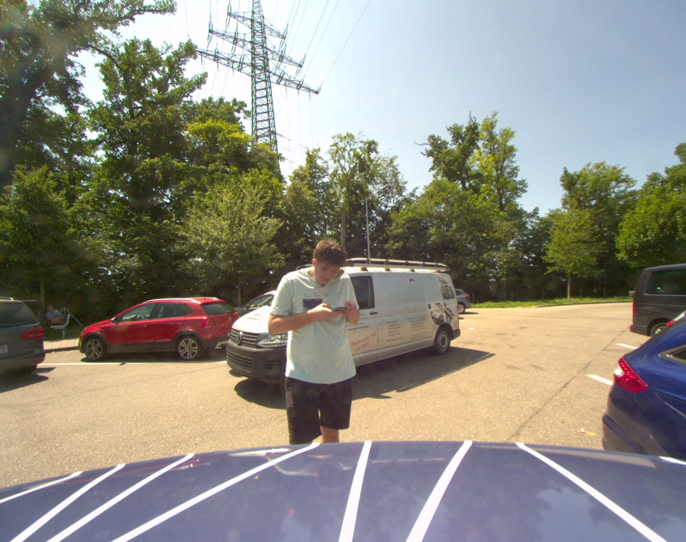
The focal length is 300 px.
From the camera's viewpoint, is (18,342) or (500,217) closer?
(18,342)

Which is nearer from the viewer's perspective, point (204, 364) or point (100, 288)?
point (204, 364)

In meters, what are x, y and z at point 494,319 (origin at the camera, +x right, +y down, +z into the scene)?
(7.77, 2.44, 14.21)

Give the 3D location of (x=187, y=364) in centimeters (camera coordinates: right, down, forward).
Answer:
(-348, 214, 695)

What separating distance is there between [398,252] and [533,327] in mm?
15750

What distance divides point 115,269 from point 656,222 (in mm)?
40861

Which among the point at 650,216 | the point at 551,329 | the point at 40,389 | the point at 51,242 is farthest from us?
the point at 650,216

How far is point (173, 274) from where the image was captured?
2135 centimetres

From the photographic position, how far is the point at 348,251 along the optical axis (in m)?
27.9

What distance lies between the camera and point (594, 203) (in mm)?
35692

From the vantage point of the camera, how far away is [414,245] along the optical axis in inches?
1050

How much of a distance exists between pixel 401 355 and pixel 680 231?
30459 millimetres

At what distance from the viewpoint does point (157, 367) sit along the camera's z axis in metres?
7.24

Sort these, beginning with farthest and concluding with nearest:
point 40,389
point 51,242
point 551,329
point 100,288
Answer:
point 100,288 > point 51,242 > point 551,329 > point 40,389

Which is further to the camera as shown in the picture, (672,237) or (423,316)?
(672,237)

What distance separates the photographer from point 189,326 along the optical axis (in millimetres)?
7115

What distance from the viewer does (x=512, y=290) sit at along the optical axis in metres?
31.4

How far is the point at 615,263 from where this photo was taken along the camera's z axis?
35.2m

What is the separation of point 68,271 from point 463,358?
15364 millimetres

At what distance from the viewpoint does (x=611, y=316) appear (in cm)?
1332

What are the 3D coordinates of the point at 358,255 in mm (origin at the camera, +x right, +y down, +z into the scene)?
(1756, -1405, 28383)

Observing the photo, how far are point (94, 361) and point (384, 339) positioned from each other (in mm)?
7088

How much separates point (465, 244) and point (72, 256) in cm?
2658
